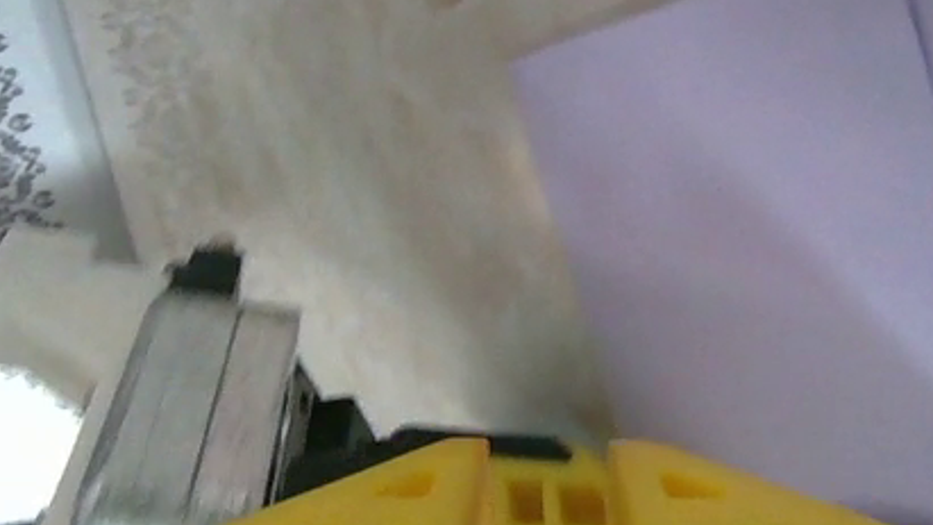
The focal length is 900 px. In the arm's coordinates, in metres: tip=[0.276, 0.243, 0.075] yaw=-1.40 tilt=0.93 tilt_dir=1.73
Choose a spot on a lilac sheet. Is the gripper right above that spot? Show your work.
Lilac sheet: pixel (754, 146)
Spot straight below the gripper: (910, 272)
Gap right in the image ≈ -0.030 m
Gap up in the image ≈ 0.009 m
Image right, in the arm's axes = (cos(yaw), sin(yaw)) = (cos(-1.40), sin(-1.40)) = (0.170, -0.985)
Image up, in the arm's axes = (-sin(yaw), cos(yaw)) = (0.985, 0.170)
Move = gap right * image right + gap up * image up = -0.030 * (0.170, -0.985) + 0.009 * (0.985, 0.170) = (0.004, 0.031) m
Target = tip + move = (0.276, 0.243) + (0.004, 0.031) = (0.280, 0.274) m
Distance to move = sqrt(0.004^2 + 0.031^2) = 0.031 m
Lined up (within 0.02 m)? 0.031 >= 0.02, so no
